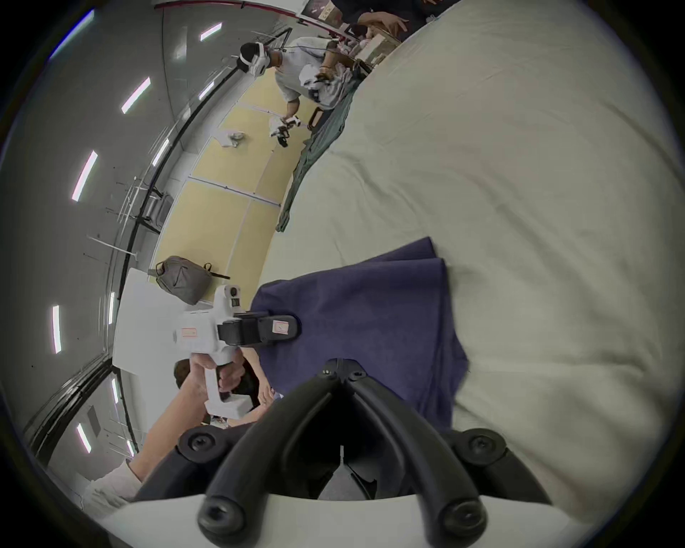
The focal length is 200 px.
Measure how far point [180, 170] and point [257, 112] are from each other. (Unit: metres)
around 7.66m

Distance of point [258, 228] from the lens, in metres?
around 1.60m

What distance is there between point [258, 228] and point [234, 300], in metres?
around 1.49m

